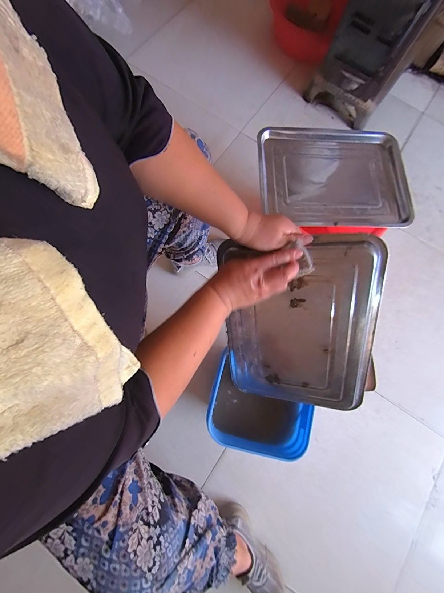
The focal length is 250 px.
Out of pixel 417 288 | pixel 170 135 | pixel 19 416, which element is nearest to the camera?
pixel 19 416

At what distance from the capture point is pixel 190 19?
1.196 meters

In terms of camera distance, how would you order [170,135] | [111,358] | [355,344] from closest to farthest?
[111,358] < [170,135] < [355,344]

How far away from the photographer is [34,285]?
0.129m

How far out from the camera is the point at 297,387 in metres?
0.533

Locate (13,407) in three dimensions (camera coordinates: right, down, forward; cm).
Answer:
(-11.1, 5.9, 13.1)

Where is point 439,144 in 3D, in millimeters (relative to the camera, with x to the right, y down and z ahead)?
(950, -663, 1068)

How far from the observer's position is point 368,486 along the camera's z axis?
0.738 metres

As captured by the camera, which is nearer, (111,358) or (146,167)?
(111,358)

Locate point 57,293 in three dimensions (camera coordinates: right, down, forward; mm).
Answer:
(-92, -2, 138)

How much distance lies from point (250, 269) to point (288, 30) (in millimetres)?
1337

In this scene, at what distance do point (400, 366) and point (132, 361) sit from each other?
3.050 feet

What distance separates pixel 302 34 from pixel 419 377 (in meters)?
1.449

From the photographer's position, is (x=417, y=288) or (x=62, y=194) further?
(x=417, y=288)

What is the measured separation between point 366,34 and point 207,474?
1.492 metres

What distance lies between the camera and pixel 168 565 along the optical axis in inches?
15.30

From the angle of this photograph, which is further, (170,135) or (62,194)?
(170,135)

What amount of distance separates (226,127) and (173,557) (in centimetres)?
131.2

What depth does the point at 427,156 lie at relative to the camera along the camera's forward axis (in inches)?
43.45

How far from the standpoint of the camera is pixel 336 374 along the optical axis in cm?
48.2

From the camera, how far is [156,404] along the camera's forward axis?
0.287 meters

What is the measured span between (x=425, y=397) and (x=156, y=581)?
903 mm

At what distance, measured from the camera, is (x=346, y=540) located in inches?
26.88
